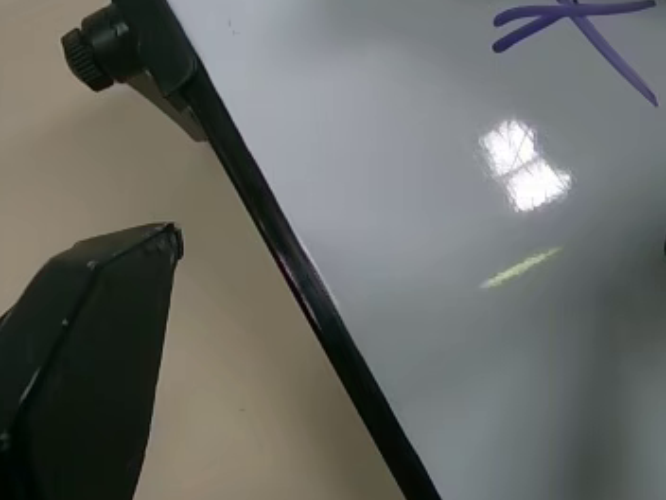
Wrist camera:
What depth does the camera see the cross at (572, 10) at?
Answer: 0.129 m
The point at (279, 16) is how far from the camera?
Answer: 0.135 m
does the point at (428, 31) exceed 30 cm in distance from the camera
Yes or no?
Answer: No
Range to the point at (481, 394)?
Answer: 0.121 m
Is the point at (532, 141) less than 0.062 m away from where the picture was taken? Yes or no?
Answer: No
